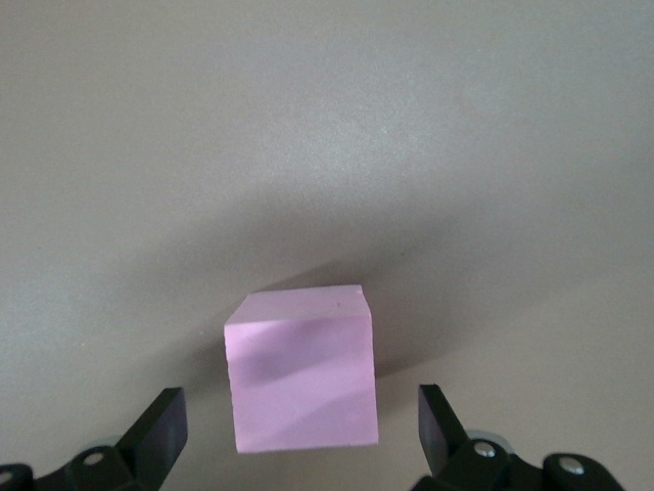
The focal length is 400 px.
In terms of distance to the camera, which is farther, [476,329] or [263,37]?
[476,329]

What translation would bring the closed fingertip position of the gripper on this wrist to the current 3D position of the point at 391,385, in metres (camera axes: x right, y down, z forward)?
(0.048, 0.022, 0.071)

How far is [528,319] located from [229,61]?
22.1 centimetres

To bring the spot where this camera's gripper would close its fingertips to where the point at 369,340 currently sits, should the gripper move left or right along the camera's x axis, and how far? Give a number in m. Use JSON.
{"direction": "right", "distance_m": 0.028}

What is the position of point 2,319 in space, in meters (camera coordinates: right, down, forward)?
(-0.192, 0.043, 0.230)

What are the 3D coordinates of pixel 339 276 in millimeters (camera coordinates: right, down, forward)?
(6, 17, 226)

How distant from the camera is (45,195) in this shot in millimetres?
220

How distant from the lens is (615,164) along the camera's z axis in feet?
0.70

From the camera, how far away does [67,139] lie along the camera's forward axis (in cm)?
21.6

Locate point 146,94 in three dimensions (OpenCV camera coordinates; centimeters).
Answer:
(-9.9, -8.2, 21.2)

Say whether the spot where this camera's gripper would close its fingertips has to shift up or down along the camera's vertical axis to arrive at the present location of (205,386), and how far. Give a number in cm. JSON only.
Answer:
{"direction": "down", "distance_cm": 2.3}

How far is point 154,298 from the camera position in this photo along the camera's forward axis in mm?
228

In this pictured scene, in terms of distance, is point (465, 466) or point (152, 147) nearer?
point (465, 466)

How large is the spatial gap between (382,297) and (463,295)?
0.152 feet

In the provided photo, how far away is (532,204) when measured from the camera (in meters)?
0.22

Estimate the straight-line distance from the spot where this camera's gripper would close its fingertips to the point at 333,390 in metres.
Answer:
0.02

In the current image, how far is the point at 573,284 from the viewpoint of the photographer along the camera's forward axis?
224 mm

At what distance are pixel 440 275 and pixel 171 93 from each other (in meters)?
0.18

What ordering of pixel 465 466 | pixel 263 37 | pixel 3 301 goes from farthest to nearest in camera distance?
pixel 3 301, pixel 263 37, pixel 465 466

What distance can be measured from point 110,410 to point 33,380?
1.94 inches

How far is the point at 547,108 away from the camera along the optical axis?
211 millimetres

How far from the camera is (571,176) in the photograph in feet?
0.71

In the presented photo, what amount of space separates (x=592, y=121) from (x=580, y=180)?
3.2cm

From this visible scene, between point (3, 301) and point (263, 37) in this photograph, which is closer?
point (263, 37)

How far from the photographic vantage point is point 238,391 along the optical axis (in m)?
0.18

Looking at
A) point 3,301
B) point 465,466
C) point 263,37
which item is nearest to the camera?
point 465,466

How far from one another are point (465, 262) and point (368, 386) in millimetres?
93
